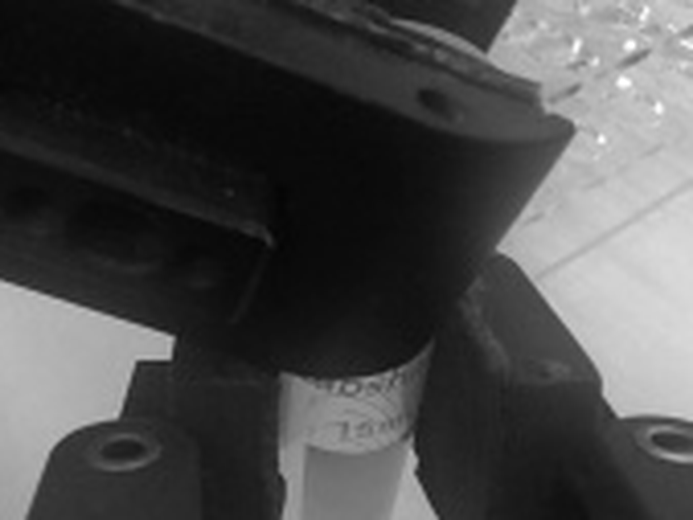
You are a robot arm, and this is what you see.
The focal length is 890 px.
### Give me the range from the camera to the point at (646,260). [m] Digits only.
0.261

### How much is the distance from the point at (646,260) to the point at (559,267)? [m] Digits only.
0.026

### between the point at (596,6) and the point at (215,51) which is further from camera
point at (596,6)

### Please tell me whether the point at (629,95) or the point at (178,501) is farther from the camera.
point at (629,95)

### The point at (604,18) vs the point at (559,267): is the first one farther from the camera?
No.

